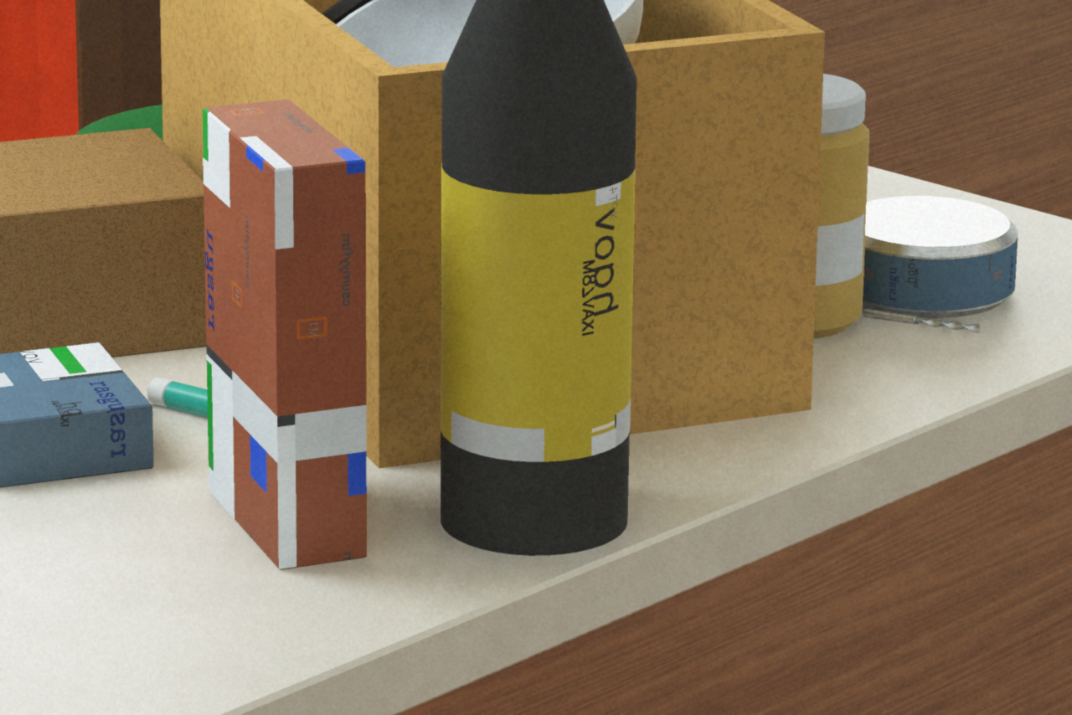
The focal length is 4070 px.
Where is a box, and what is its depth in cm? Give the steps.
Pixel: (286, 331)
Opposite edges: (283, 100), (291, 568)
Apparent size = √((291 − 283)² + (568 − 100)²) = 468 px
Real size ≈ 18.6 cm
Depth = focal length × real size ÷ apparent size = 4070 × 18.6 ÷ 468 = 161.8 cm
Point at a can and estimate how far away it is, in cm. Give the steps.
Pixel: (937, 257)
Opposite edges: (864, 254), (1016, 260)
Apparent size = √((1016 − 864)² + (260 − 254)²) = 152 px
Real size ≈ 7.3 cm
Depth = focal length × real size ÷ apparent size = 4070 × 7.3 ÷ 152 = 195.5 cm
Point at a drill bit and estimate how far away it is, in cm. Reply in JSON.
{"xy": [918, 320], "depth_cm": 187.5}
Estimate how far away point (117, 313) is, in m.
1.815
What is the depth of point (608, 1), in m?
1.808
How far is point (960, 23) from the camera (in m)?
5.677
